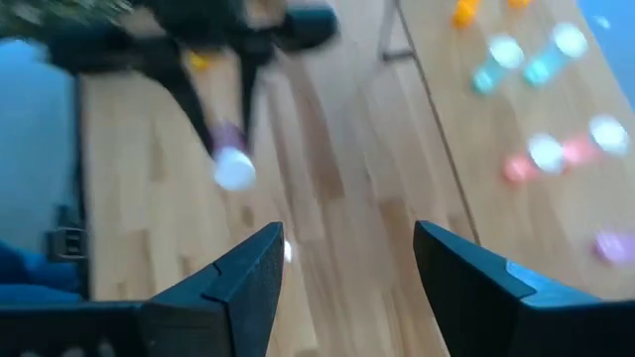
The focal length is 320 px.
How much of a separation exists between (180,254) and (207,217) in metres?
0.068

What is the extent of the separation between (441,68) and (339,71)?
0.690 ft

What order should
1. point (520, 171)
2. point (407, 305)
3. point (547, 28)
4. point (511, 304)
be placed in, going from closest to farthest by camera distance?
point (511, 304)
point (520, 171)
point (547, 28)
point (407, 305)

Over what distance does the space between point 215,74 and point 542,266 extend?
534mm

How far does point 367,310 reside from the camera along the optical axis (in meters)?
0.450

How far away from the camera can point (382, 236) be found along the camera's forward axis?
472 millimetres

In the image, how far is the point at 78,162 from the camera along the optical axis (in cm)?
52.8

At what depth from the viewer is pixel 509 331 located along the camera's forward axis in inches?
2.44

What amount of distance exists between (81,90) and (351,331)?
1.982 ft

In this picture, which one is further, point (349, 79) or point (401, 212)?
point (349, 79)

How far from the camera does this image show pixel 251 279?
6.9 centimetres

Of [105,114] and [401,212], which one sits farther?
[105,114]

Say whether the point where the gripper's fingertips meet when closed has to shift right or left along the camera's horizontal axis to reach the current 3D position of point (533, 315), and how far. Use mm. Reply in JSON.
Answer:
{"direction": "right", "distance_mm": 26}

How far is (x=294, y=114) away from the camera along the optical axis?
0.523m

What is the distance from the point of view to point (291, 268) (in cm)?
46.9

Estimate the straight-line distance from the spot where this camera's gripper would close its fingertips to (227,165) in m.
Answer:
0.130

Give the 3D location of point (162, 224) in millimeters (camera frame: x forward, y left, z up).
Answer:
(495, 251, -70)

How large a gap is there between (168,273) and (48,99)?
15.21 inches

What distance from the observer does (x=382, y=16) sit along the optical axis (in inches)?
21.82

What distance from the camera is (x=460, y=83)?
35.7cm

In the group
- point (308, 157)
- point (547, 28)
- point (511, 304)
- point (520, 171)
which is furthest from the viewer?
point (308, 157)

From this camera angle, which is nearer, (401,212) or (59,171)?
(401,212)

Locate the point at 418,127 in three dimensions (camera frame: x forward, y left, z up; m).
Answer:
(0.505, -0.148, 0.082)

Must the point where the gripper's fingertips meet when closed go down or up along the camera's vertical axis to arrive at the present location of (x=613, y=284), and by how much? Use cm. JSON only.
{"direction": "down", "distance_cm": 8.0}

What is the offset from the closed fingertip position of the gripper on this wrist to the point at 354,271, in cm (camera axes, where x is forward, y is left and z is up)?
(35.4, -3.3, -11.4)

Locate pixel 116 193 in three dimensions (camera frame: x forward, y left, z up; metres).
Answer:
(0.511, 0.333, -0.023)
